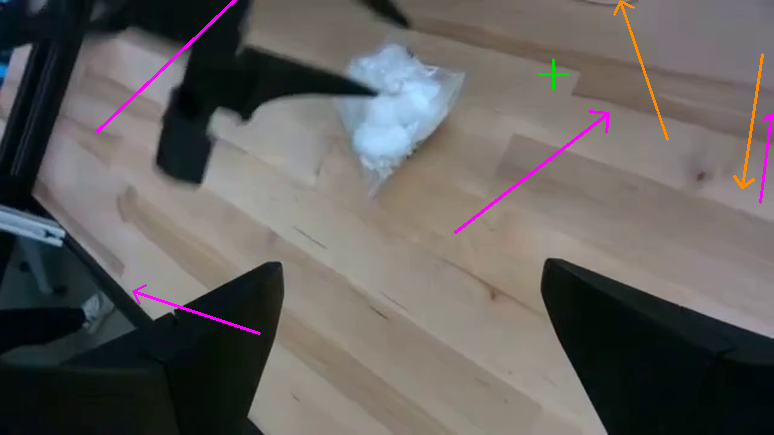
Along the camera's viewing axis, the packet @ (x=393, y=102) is 9.6 inches out.
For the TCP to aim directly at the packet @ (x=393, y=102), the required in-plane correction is 0.3 inches left and 1.5 inches up.
